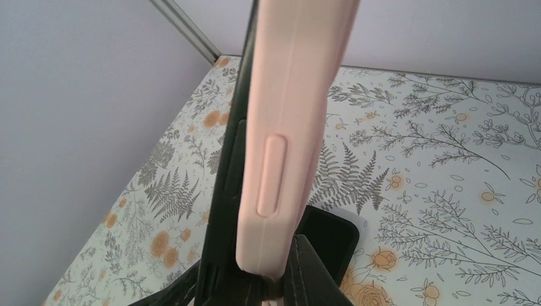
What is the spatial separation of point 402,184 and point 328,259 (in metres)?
0.110

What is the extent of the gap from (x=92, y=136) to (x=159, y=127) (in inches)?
5.46

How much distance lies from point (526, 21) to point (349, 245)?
0.812ft

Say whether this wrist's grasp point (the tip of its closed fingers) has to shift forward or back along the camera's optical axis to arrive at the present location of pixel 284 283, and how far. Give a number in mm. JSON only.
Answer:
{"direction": "back", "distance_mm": 30}

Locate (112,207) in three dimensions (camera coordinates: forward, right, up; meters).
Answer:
(0.566, -0.331, -0.108)

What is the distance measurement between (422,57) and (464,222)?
19.5 centimetres

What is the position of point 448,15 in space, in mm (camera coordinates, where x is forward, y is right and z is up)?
(259, 169, 134)

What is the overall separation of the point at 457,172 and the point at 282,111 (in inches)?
11.05

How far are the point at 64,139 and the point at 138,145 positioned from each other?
0.139 m

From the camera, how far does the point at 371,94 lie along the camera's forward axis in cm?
36.1

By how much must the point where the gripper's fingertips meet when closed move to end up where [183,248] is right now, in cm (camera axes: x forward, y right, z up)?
(31.1, -13.3, -10.4)

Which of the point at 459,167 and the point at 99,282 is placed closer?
the point at 459,167

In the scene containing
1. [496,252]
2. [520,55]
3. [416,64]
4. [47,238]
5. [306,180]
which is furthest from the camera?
[47,238]

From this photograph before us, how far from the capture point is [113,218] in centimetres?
54.6

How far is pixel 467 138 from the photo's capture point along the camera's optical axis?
0.897ft

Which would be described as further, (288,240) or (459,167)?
(459,167)

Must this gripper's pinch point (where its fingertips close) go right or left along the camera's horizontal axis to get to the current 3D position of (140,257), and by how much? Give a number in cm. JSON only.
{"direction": "left", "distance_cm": 21.6}

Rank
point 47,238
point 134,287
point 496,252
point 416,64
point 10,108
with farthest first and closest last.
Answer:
1. point 47,238
2. point 10,108
3. point 134,287
4. point 416,64
5. point 496,252

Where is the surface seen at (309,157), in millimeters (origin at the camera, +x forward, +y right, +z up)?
(53, 7, 0)

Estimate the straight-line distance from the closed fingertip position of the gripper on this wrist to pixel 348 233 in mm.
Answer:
206

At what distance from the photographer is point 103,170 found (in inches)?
23.35

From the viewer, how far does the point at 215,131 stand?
50.2cm

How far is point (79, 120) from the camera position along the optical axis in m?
0.536

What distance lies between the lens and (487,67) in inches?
11.34

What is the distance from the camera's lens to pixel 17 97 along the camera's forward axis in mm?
465

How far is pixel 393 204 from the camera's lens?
0.281 metres
